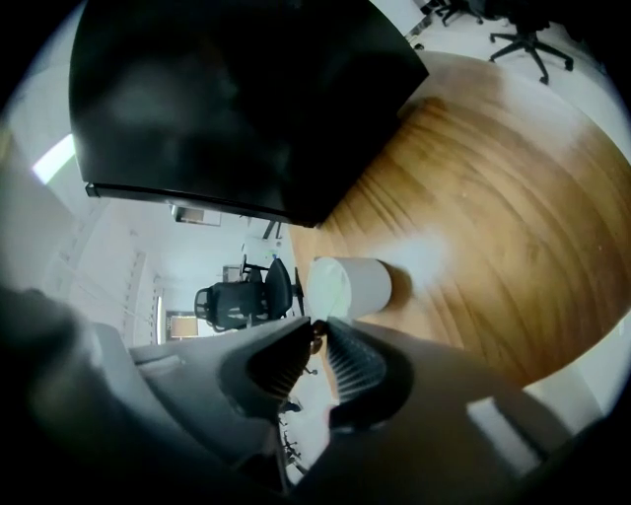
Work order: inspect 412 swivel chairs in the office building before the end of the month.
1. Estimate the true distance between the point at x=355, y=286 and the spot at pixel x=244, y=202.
22.1 centimetres
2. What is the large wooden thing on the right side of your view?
A wooden tabletop
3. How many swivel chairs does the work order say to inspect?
The work order says to inspect 412 swivel chairs.
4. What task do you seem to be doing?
Reaching for a white cylindrical object
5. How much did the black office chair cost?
I can't tell the chair's price from this photo.
